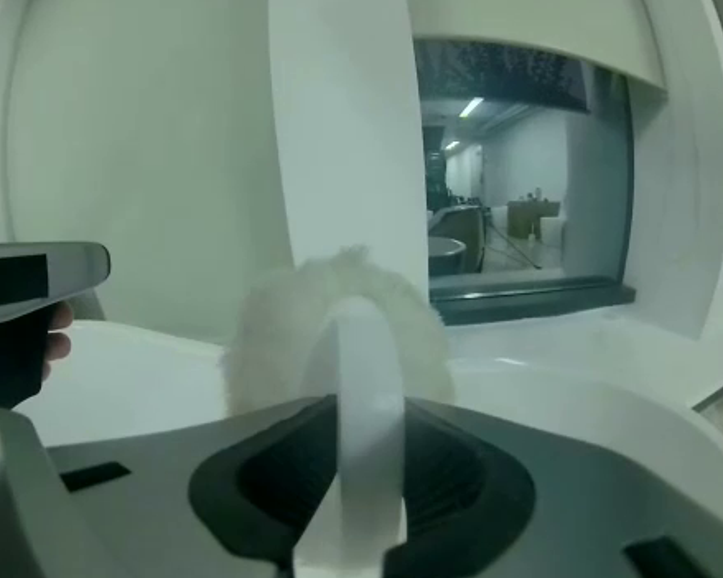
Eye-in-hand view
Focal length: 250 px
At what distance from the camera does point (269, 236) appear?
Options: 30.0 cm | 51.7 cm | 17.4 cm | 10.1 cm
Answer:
51.7 cm
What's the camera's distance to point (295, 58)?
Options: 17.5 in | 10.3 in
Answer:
10.3 in
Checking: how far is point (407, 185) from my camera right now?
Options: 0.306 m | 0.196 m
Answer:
0.306 m
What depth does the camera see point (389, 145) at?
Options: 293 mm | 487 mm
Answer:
293 mm
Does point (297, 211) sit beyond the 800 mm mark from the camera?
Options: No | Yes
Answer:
No
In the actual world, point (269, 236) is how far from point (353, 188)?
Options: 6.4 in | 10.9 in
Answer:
10.9 in
